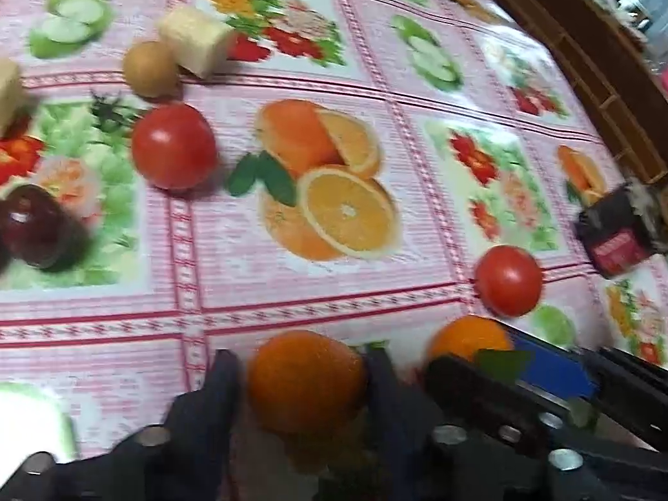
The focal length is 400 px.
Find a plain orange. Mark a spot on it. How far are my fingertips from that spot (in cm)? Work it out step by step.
Where the fingertips would meet: pixel (298, 362), depth ≈ 13.1 cm
Plain orange: pixel (306, 383), depth ≈ 10.3 cm
Ahead = object depth - fingertip depth = 10.3 - 13.1 = -2.8 cm
Right of the fingertips ≈ 0.2 cm
Down from the fingertips ≈ -0.1 cm
Straight-line distance = √(ahead² + right² + down²) = √((-2.8)² + 0.2² + (-0.1)²) = 2.8 cm
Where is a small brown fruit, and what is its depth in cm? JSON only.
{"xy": [151, 60], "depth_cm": 15.1}
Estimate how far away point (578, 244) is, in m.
0.231
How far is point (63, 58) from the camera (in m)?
0.159
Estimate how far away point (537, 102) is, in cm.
29.3
